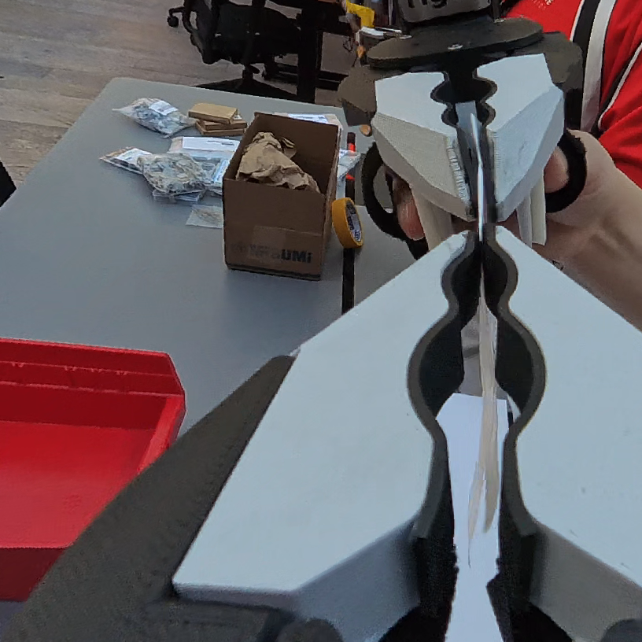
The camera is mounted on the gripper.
- distance camera to the point at (x=636, y=169): 66 centimetres.
- distance camera to the point at (x=438, y=281): 11 centimetres.
- distance camera to the point at (x=216, y=175): 137 centimetres.
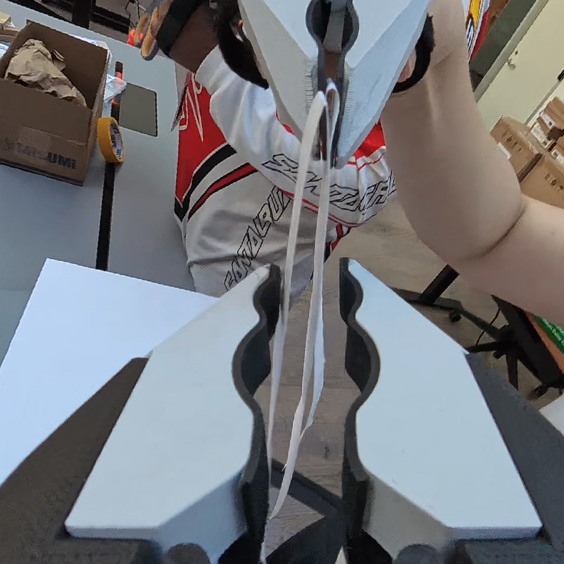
- distance camera to the point at (x=227, y=471): 7 centimetres.
- distance camera to the point at (x=226, y=189): 81 centimetres.
- distance camera to the point at (x=413, y=4): 14 centimetres.
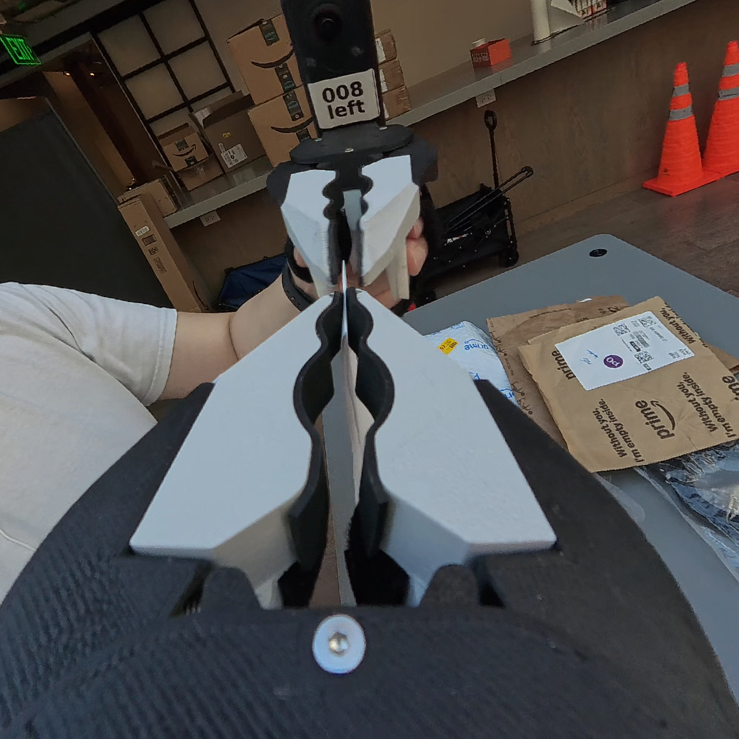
- distance camera to the point at (x=81, y=134): 382 centimetres.
- distance camera to the point at (x=533, y=127): 267 centimetres.
- distance camera to the point at (x=658, y=394): 64 centimetres.
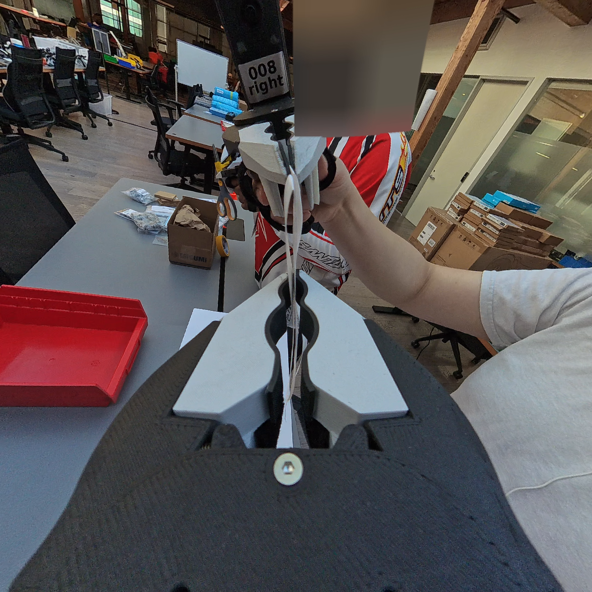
- distance camera to the point at (x=451, y=285): 37 centimetres.
- distance camera to the point at (x=365, y=484): 5 centimetres.
- distance camera to the point at (x=517, y=221): 156 centimetres.
